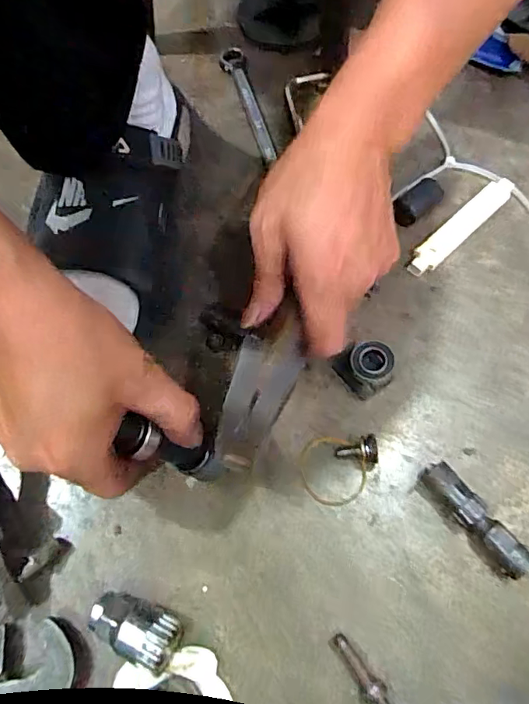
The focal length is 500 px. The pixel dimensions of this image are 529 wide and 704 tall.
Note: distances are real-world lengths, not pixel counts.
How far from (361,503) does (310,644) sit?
0.296 ft

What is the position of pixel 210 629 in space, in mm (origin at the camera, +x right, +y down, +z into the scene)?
(-33, 171, 309)

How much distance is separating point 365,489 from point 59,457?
200mm

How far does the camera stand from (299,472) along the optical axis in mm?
346

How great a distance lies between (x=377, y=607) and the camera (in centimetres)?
31.1

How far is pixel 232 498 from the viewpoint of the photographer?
1.121 feet

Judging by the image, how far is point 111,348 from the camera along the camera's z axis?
24.0 cm

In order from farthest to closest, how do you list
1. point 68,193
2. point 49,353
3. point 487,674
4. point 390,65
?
point 68,193, point 487,674, point 390,65, point 49,353

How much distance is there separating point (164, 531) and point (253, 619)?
0.079 metres

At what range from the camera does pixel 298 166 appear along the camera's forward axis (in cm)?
27.9

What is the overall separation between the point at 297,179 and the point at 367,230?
0.048m

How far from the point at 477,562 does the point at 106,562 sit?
0.783 feet

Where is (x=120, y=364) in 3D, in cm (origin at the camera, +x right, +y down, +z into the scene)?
(-7.0, 0.6, 24.4)

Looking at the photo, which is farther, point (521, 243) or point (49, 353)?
point (521, 243)

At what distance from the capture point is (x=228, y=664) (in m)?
0.301

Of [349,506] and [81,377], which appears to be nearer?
[81,377]

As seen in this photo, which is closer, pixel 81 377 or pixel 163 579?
pixel 81 377

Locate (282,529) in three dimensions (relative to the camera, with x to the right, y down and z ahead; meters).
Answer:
(0.012, 0.117, 0.332)

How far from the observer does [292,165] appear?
11.10 inches

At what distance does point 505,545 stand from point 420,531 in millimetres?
50

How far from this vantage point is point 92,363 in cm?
23.4

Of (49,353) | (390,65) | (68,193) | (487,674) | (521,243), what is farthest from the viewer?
(521,243)

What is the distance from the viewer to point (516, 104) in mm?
476
